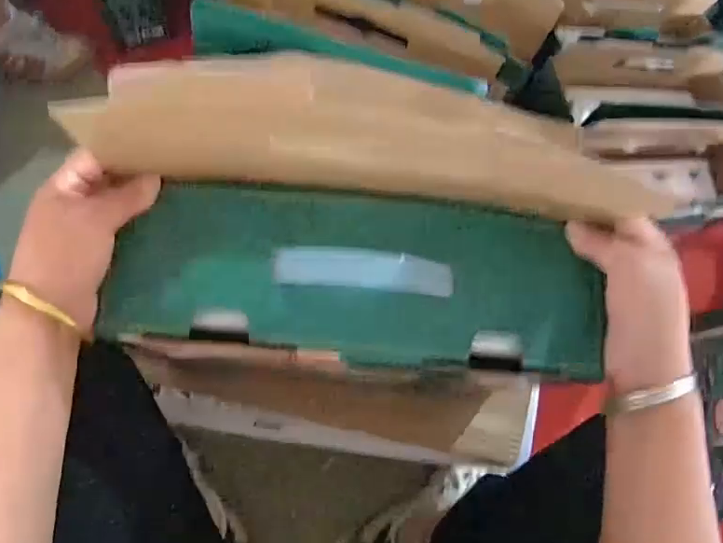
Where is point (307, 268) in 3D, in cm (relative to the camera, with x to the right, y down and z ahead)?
(-3.1, -0.2, 33.0)

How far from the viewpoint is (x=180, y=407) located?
51.1 centimetres

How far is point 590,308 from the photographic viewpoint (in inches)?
13.77

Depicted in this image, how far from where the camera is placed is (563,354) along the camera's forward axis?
0.341 meters

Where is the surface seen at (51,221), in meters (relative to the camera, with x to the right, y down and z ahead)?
(-0.168, -0.032, 0.286)

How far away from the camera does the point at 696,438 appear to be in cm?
28.5

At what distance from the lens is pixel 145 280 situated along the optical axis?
32.0 cm

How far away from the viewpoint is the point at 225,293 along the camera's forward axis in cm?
32.1

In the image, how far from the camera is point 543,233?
36.4 centimetres

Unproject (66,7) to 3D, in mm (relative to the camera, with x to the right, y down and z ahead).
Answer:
(-438, -444, 769)

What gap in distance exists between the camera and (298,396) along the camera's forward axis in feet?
1.659

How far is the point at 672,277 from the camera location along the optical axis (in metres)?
0.317
